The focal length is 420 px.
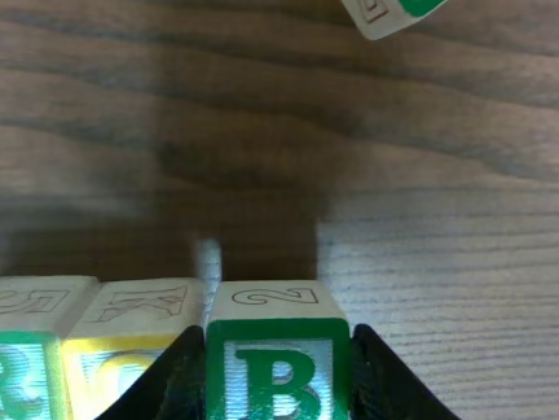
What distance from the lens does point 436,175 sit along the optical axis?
12.2 cm

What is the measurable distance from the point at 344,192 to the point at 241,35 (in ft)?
0.168

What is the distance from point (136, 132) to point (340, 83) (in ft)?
0.186

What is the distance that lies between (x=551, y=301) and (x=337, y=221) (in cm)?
7.6

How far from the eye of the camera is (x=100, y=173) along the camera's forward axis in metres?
0.114

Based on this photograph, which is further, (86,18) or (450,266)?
(450,266)

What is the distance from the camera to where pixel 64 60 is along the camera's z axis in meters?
0.106

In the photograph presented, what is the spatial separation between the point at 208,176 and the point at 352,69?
0.049 m

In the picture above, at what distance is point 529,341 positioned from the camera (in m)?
0.139

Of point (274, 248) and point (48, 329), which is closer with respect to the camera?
point (48, 329)

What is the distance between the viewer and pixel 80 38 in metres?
0.105

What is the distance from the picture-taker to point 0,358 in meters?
0.092

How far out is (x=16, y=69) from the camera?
0.347 feet

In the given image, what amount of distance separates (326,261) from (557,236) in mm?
72

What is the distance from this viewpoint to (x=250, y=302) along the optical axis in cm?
9.7

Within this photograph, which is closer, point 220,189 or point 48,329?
point 48,329

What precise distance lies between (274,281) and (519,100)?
86 mm

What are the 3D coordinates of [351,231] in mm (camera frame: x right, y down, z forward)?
(21, 6, 124)

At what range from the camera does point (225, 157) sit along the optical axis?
0.116 m

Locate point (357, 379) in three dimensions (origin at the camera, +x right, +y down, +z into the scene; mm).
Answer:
(15, 32, 81)

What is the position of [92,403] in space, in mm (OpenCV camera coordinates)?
(-43, 44, 96)
